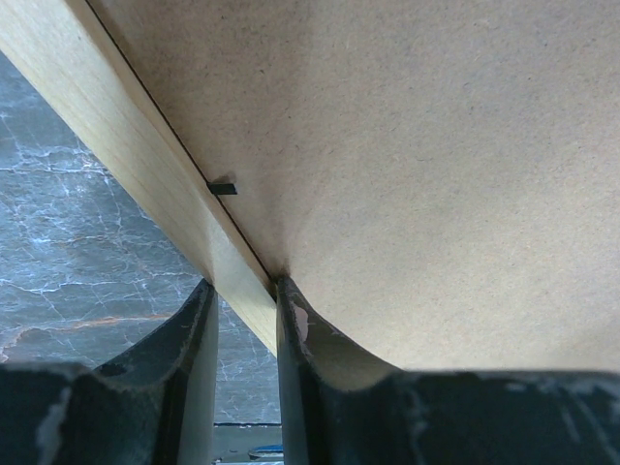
- how far is the wood strip at pixel (50,36) away from the gripper tips
- It's 9.7 cm.
- left/right distance from the fingertips to the brown backing board at pixel (426,130)
- I'd say 4.6 cm to the right.
- Along the gripper's forward direction, how far do the fingertips have left to the brown backing board at pixel (426,130)?
- Looks like 0.7 cm.
